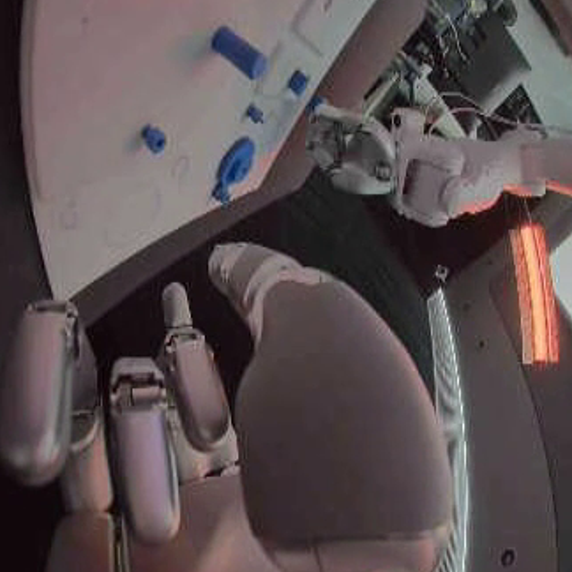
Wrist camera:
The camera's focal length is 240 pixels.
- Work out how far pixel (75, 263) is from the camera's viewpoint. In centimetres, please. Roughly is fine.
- 15 cm.
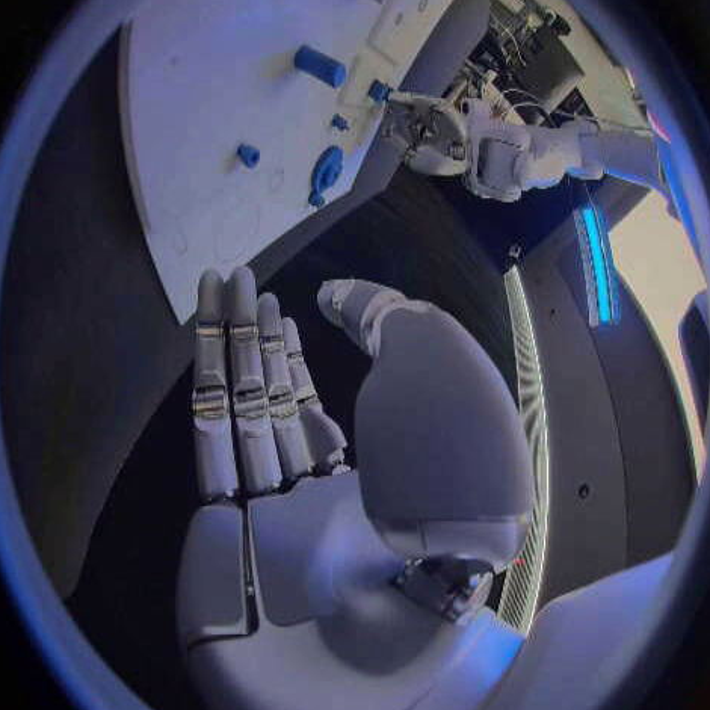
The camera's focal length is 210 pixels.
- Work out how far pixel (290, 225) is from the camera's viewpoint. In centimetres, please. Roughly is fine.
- 28 cm.
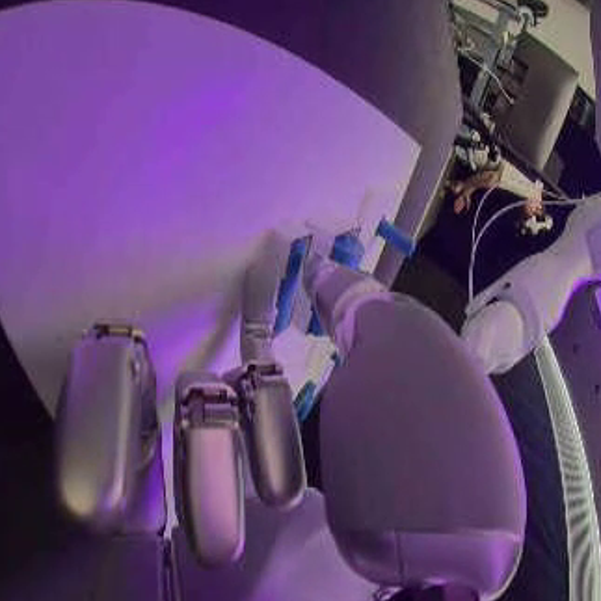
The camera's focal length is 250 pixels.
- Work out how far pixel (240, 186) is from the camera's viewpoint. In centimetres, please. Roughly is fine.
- 10 cm.
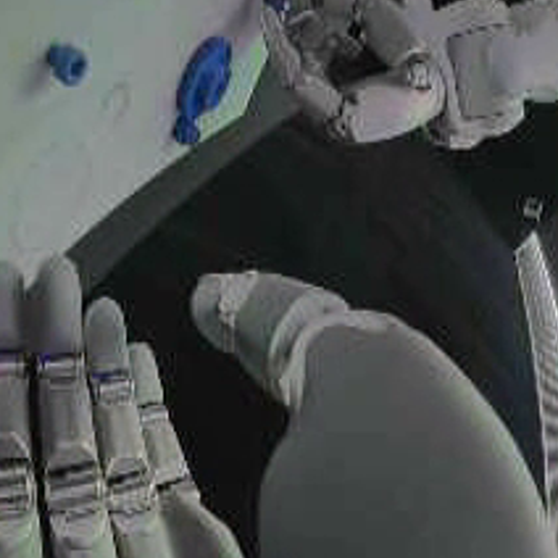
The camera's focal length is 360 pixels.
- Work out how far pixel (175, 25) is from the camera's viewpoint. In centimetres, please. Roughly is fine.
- 21 cm.
